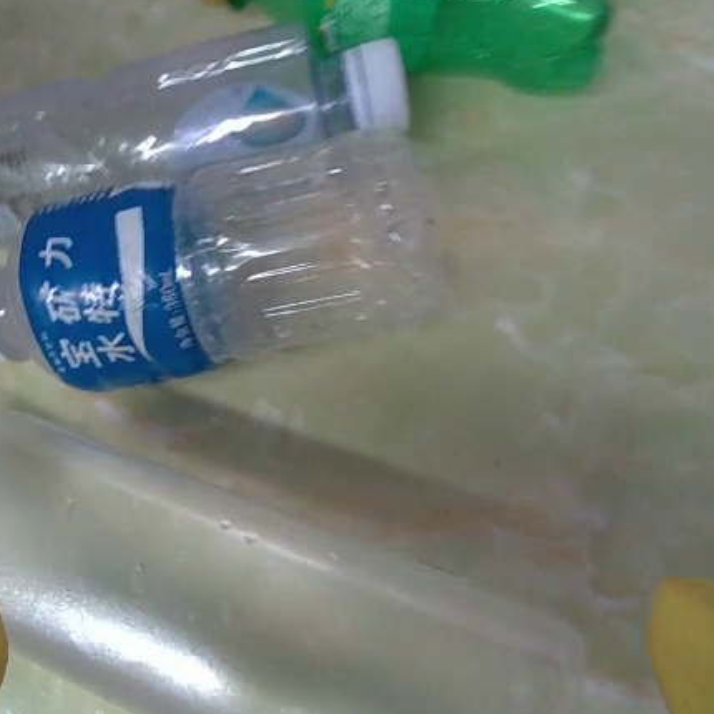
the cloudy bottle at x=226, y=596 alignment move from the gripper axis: Left 2.1 cm, down 3.9 cm.
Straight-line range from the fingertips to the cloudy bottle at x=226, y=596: 6.2 cm.
